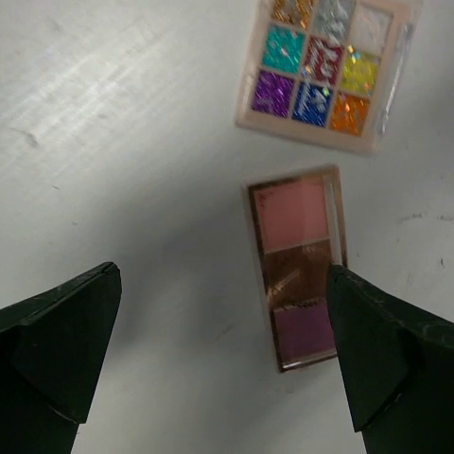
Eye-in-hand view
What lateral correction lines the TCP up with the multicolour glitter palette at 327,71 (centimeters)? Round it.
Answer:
Right by 5 centimeters.
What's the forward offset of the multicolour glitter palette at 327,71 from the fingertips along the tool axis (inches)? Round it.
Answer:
About 3 inches.
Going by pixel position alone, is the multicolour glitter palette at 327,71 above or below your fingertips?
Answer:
Above.
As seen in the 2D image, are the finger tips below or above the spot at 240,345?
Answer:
Above.
